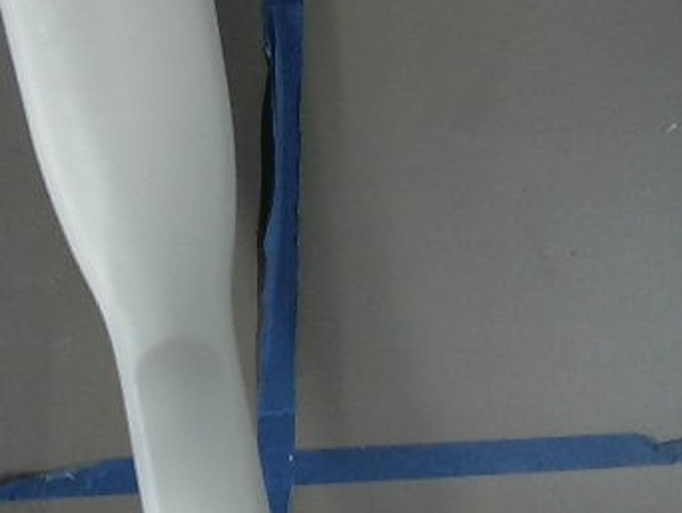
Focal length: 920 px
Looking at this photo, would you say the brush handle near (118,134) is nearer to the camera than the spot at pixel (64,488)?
Yes

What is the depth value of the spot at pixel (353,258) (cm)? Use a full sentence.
The camera is separated from the spot at pixel (353,258) by 23.7 cm.

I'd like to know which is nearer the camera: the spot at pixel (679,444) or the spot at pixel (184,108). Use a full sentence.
Out of the spot at pixel (679,444) and the spot at pixel (184,108), closest to the camera is the spot at pixel (184,108).

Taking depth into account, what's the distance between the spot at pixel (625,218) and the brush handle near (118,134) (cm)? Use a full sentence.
Measured in 3D, the distance from the spot at pixel (625,218) to the brush handle near (118,134) is 14.6 cm.

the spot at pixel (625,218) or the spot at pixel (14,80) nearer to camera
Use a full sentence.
Between the spot at pixel (14,80) and the spot at pixel (625,218), the nearer to the camera turns out to be the spot at pixel (14,80).

